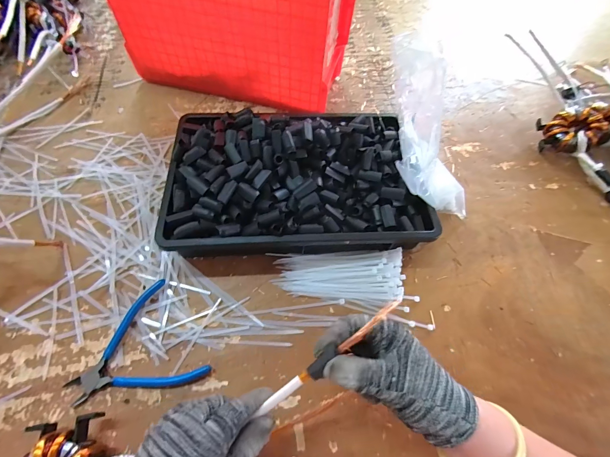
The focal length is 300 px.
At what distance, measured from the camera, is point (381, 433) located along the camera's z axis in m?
0.334

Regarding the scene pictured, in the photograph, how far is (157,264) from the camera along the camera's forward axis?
1.362 ft

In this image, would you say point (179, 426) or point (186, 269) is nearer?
point (179, 426)

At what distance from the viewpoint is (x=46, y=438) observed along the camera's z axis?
0.928 feet

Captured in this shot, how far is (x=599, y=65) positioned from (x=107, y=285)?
1.041m

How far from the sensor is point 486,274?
44.0 centimetres

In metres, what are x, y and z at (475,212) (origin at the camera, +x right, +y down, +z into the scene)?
(0.280, -0.026, 0.492)

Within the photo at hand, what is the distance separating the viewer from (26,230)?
436 millimetres

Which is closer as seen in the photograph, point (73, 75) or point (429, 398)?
point (429, 398)

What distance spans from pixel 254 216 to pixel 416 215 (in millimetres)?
228

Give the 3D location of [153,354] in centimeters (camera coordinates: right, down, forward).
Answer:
(-18.2, 15.2, 36.3)

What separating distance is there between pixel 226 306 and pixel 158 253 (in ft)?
0.409

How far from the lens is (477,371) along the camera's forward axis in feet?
1.214

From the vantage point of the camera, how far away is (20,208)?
0.448m

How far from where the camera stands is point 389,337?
257 mm

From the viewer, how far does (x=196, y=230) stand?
0.376 m

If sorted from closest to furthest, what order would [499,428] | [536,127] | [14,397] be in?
[499,428] < [14,397] < [536,127]

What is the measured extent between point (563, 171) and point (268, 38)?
57.3 centimetres

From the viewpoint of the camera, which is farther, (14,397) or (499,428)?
(14,397)

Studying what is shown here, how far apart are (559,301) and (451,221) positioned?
0.581 feet

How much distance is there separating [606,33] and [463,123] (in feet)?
2.277

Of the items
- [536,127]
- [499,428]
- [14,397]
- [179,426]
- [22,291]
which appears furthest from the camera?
[536,127]

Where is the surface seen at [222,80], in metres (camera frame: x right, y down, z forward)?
(-0.158, -0.285, 0.578)
